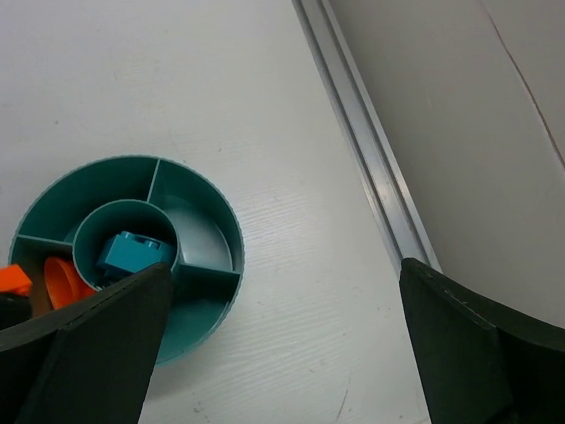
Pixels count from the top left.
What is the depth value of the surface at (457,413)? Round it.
9 centimeters
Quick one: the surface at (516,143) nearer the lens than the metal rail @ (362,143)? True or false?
true
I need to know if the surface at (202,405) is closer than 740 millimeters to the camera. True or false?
true
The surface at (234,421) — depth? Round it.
33 centimeters
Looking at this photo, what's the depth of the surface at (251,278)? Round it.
37 centimeters
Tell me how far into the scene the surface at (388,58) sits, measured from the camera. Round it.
46 centimeters
